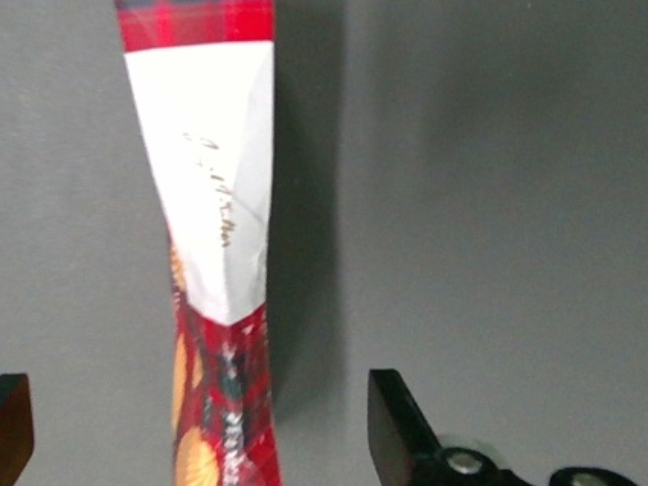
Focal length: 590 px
Q: For alignment with the red cookie box located at column 208, row 258, what lateral step should the arm take? Use metres.
A: right by 0.004 m
Q: Determine the vertical component, in the gripper camera image, of the red cookie box located at column 208, row 258's offset from the gripper's pointing line.
[A] up by 0.033 m
[B] down by 0.033 m
A: A
